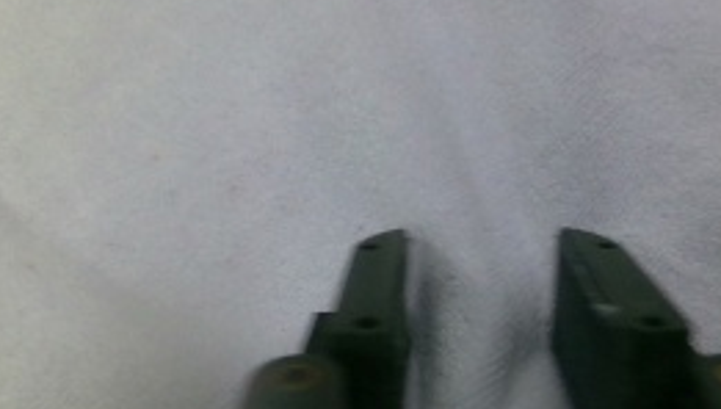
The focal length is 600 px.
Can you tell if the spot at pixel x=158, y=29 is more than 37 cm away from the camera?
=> No
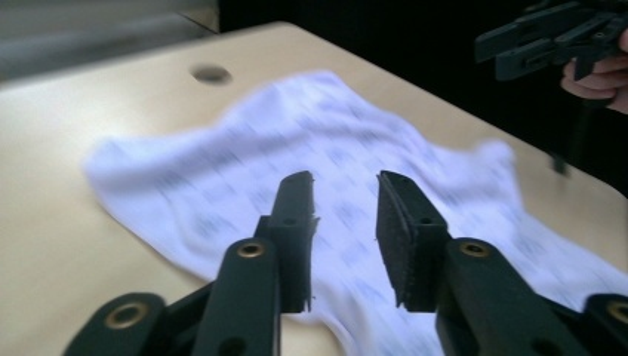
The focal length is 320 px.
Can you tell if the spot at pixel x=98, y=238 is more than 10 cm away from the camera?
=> Yes
